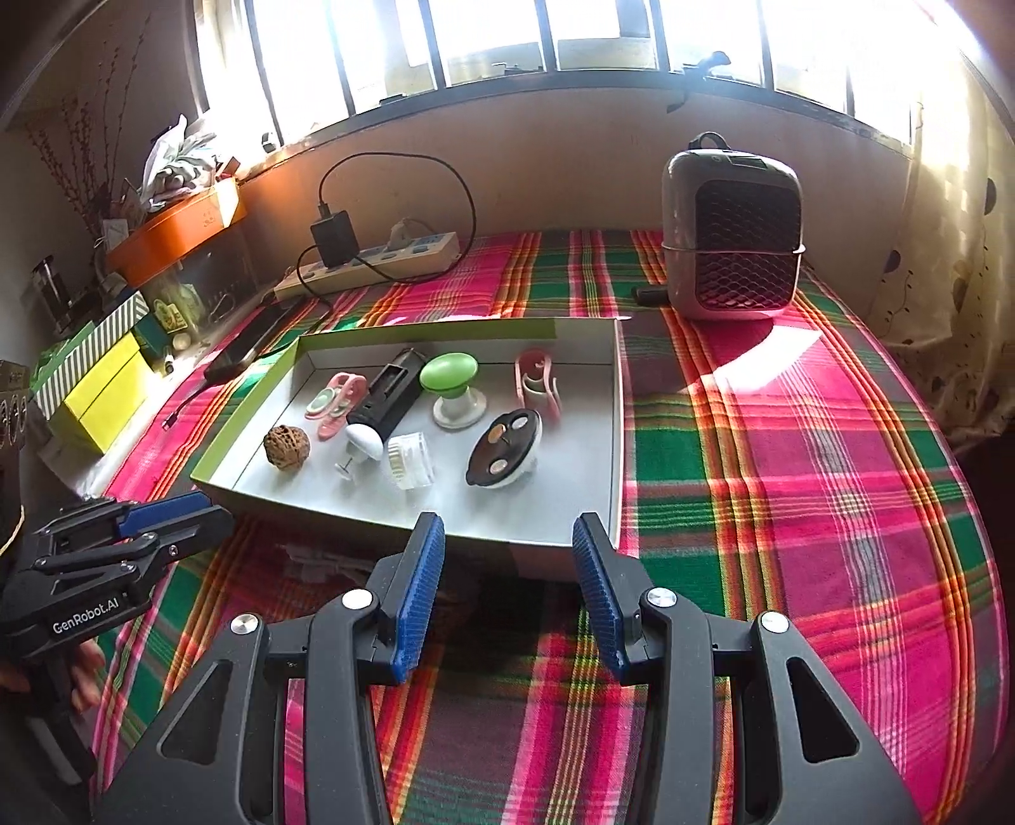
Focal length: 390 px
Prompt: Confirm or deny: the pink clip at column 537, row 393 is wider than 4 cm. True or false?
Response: false

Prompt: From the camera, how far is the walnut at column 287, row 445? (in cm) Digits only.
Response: 20.4

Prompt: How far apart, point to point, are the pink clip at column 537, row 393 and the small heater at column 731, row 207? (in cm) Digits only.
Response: 18.5

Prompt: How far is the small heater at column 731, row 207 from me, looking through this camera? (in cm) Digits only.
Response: 19.9

